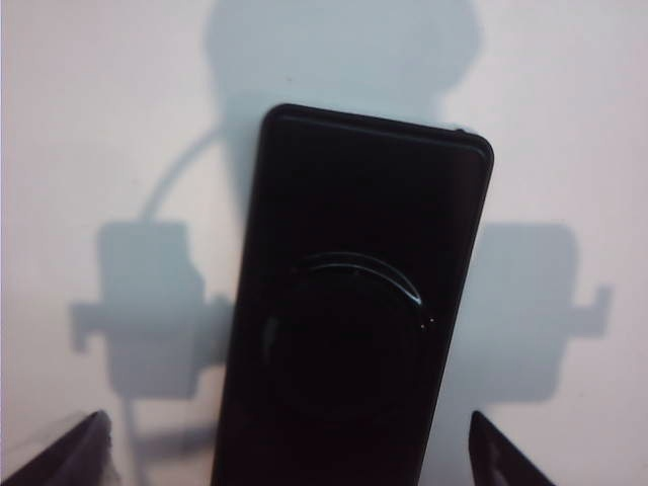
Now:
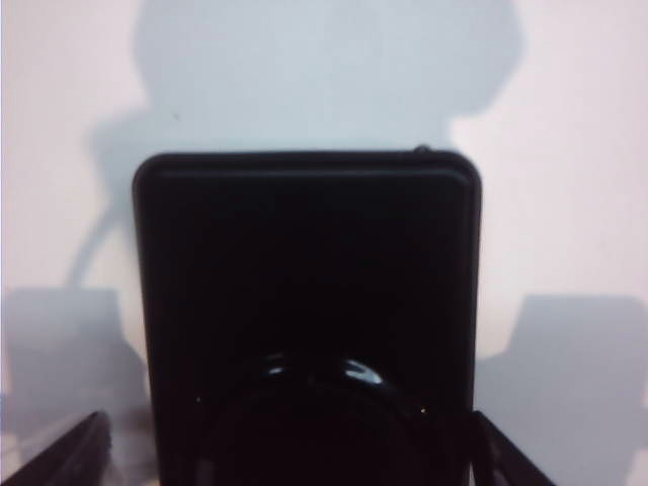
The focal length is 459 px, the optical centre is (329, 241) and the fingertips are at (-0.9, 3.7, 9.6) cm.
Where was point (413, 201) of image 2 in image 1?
[448, 164]
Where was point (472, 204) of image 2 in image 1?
[485, 173]
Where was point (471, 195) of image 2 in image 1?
[486, 167]
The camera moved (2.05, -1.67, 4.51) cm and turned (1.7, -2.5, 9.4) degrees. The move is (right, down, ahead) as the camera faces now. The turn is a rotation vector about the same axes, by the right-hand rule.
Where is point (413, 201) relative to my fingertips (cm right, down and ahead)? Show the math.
Match in image 1: (448, 164)
Lens distortion: small
Corrected for the turn = (448, 164) rotated by (-1.7, 2.5, -9.4) degrees = (456, 157)
Shift in y = 157 - 201 = -44 px
Pixels from centre = 157 - 241 = -84 px
Depth = (focal length * move down - pixels from centre * move ahead) / shift = (459 * (-1.67) - (-84) * 4.51) / (-44) = (-766.53 - (-378.84)) / (-44) = -387.69 / (-44) = 8.8 cm
Right of the camera = (x - centre x) * depth / focal length = (413 - 329) * 8.8 / 459 = 1.6 cm
Down from the camera = (y - centre y) * depth / focal length = (201 - 241) * 8.8 / 459 = -0.8 cm
Offset = (right, down, depth) - fingertips = (1.6, -0.8, 8.8) - (-0.9, 3.7, 9.6) = (2.5, -4.5, -0.8) cm
Would closing now pinch that exact spot? no
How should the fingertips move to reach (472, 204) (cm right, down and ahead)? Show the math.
Match in image 1: (485, 173)
Lens distortion: small
Corrected for the turn = (485, 173) rotated by (-1.7, 2.5, -9.4) degrees = (494, 159)
Shift in y = 159 - 204 = -45 px
Pixels from centre = 159 - 241 = -82 px
Depth = (focal length * move down - pixels from centre * move ahead) / shift = (459 * (-1.67) - (-82) * 4.51) / (-45) = (-766.53 - (-369.82)) / (-45) = -396.71 / (-45) = 8.8 cm
Right of the camera = (x - centre x) * depth / focal length = (472 - 329) * 8.8 / 459 = 2.7 cm
Down from the camera = (y - centre y) * depth / focal length = (204 - 241) * 8.8 / 459 = -0.7 cm
Offset = (right, down, depth) - fingertips = (2.7, -0.7, 8.8) - (-0.9, 3.7, 9.6) = (3.6, -4.4, -0.8) cm
Would closing now pinch that exact spot? no
